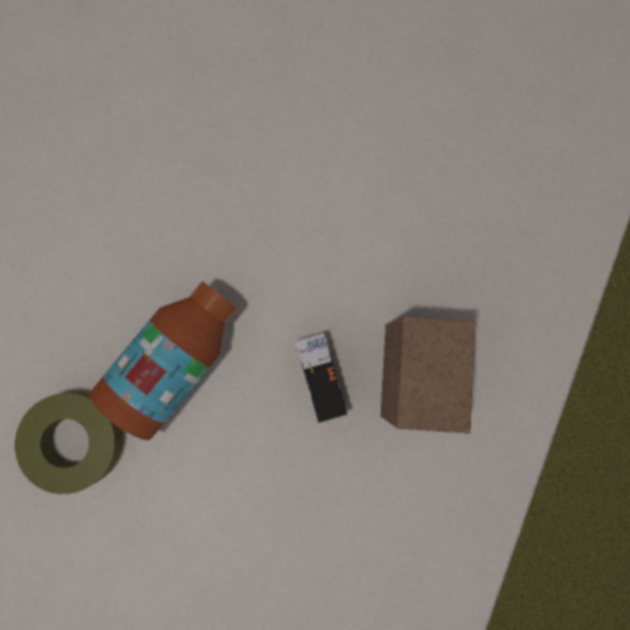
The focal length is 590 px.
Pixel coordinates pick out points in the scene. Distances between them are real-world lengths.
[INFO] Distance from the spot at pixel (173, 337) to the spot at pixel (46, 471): 0.13 m
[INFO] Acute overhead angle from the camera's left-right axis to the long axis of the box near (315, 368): 74°
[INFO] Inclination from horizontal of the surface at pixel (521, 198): 0°
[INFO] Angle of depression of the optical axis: 85°
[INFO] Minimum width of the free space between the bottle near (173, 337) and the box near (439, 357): 0.10 m
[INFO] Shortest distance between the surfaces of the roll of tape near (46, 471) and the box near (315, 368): 0.13 m
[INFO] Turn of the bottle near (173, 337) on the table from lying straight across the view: 51°
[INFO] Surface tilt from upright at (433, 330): 90°
